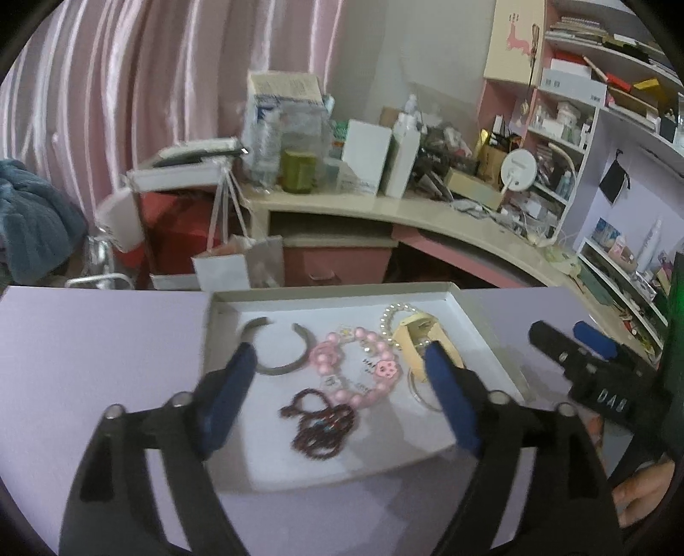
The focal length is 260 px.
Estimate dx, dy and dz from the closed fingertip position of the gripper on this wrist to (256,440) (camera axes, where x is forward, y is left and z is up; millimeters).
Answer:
(32, 63, -85)

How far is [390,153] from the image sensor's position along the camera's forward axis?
652mm

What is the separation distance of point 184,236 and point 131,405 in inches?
16.57

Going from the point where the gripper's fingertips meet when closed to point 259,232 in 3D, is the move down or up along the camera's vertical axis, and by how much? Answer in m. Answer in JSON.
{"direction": "up", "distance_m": 0.136}

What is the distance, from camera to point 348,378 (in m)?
0.22

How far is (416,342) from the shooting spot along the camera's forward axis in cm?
26.1

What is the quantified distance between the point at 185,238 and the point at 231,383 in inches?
20.20

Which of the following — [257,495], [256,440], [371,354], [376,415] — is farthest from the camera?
[371,354]

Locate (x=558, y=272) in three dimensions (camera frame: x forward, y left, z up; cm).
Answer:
(56.8, -62.7, 2.1)

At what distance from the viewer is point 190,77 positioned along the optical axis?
1.640ft

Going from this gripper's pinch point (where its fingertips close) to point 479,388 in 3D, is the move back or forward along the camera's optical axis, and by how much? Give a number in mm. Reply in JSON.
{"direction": "back", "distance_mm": 53}

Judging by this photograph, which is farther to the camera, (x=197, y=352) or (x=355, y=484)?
(x=197, y=352)

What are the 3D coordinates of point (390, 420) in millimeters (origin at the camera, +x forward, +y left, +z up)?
(196, -41, -118)

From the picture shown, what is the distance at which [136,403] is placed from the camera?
153 mm

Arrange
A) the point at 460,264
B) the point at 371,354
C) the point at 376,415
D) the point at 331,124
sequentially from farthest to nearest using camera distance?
the point at 460,264
the point at 331,124
the point at 371,354
the point at 376,415

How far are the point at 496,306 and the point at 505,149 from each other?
81.9 cm

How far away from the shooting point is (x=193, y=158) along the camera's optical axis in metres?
0.45

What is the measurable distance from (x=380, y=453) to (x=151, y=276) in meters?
0.60

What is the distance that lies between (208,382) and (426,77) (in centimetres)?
112.9

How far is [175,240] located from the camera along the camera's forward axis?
484 millimetres

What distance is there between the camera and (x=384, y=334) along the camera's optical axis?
267mm

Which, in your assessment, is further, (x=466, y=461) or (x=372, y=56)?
(x=372, y=56)

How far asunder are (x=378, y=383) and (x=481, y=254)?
585 millimetres

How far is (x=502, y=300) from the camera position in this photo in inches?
14.67

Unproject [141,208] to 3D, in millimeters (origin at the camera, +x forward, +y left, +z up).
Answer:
(408, 407, 146)

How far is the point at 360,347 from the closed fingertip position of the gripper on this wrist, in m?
0.13
